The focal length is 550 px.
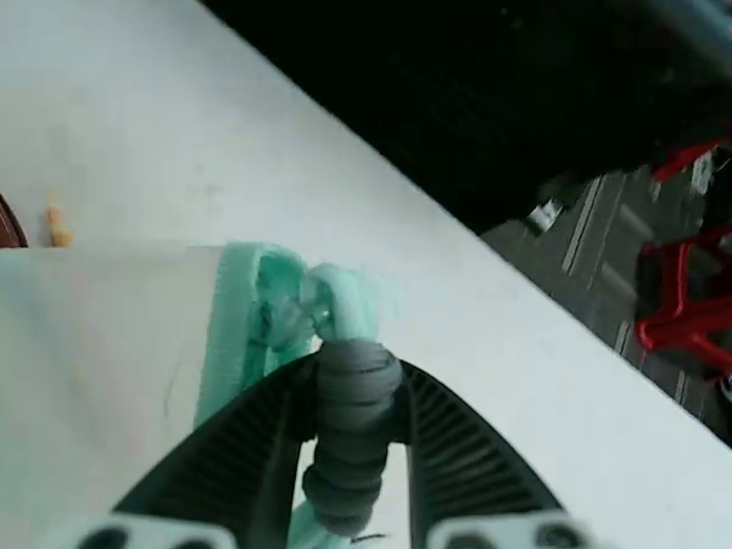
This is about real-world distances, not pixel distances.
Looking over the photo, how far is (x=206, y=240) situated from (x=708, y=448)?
43.1 centimetres

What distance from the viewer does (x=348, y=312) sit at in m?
0.130

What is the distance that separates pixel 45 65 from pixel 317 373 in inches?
11.53

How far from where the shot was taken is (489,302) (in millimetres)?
403

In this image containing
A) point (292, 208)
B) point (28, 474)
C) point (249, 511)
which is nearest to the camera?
point (249, 511)

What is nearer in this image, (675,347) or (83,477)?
(83,477)

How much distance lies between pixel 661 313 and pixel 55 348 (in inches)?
61.46

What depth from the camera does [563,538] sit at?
3.05 inches

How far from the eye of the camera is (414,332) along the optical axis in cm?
37.0

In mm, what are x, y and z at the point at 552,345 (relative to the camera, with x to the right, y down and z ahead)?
(141, 54, 415)

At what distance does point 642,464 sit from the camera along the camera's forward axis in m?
0.418

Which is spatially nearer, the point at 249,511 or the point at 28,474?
the point at 249,511

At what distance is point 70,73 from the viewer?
32.2cm

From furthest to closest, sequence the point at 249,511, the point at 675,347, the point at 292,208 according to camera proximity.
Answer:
1. the point at 675,347
2. the point at 292,208
3. the point at 249,511

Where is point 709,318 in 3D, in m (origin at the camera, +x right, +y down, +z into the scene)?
(0.861, 0.110, 1.373)

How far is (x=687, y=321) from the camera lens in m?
1.418

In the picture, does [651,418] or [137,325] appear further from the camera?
[651,418]

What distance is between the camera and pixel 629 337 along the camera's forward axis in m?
1.487

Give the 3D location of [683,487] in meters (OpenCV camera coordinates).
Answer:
(0.250, 0.168, 0.428)

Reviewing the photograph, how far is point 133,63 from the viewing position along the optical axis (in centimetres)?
33.9

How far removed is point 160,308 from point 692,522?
42.3cm

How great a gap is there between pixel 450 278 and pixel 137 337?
211 mm

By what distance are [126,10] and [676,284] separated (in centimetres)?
153.1
